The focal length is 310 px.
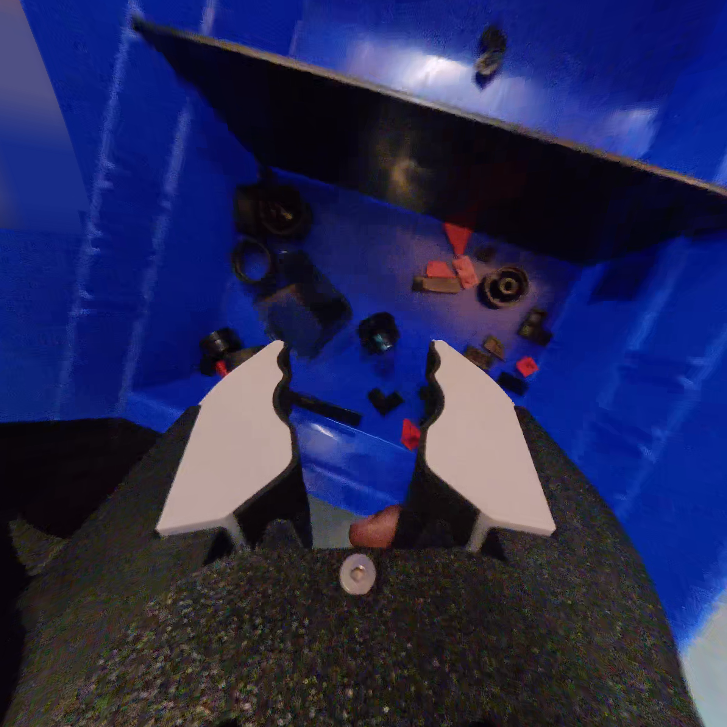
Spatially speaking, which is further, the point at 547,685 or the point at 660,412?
the point at 660,412

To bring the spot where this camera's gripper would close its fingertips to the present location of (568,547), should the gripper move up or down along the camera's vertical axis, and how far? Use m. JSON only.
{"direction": "down", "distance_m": 0.044}

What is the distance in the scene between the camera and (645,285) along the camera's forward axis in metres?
0.114

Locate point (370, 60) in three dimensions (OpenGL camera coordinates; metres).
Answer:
(0.004, 0.156, -0.156)

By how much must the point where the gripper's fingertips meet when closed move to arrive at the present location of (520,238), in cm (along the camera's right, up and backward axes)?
(7.8, 5.1, -0.3)

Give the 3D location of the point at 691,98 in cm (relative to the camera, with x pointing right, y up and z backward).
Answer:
(13.5, 10.9, -12.6)

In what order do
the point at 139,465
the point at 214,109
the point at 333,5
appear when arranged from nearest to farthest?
the point at 139,465, the point at 214,109, the point at 333,5

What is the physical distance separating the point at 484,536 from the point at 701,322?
94 mm

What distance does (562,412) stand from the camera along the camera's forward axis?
0.136 m

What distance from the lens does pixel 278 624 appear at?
44mm

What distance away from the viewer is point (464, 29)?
14.8 centimetres

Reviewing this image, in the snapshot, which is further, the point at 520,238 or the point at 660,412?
the point at 520,238

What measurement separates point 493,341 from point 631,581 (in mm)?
124

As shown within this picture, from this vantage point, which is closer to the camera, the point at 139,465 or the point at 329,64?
the point at 139,465

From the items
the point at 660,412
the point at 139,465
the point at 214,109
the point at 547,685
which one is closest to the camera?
the point at 547,685

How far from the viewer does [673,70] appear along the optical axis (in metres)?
0.138

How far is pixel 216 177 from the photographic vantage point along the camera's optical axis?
0.480ft

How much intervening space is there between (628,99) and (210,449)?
22.6 cm

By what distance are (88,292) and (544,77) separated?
0.730 feet

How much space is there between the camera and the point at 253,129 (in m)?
0.135

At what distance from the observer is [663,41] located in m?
0.137

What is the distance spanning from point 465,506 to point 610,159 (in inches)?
3.89

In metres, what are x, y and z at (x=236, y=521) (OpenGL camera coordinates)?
(-0.026, -0.032, -0.062)

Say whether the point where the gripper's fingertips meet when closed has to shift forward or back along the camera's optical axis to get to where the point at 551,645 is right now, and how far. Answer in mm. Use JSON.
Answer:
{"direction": "back", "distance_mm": 102}

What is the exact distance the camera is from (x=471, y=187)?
121 mm

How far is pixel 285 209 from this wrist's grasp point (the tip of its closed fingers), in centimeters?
8.5
